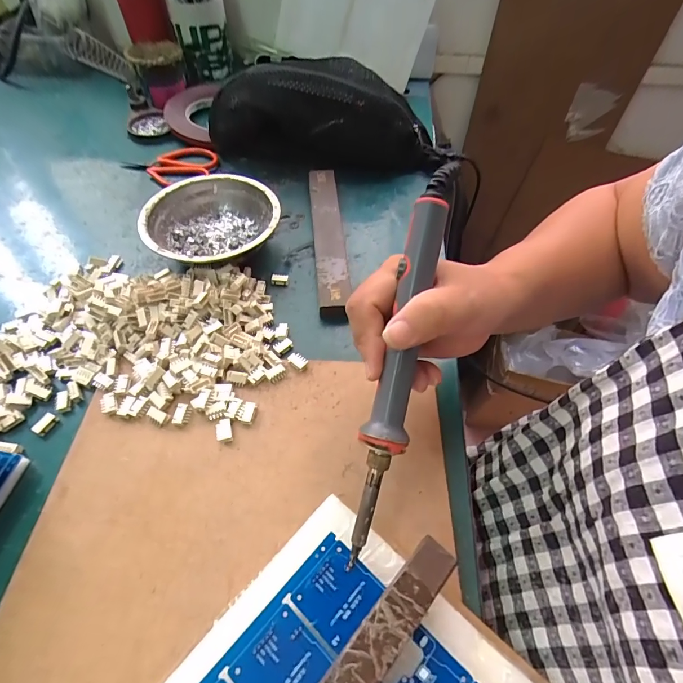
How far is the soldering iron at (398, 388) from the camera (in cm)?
21.5
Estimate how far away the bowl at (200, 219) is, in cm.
39.7
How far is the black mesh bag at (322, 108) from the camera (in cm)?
47.1
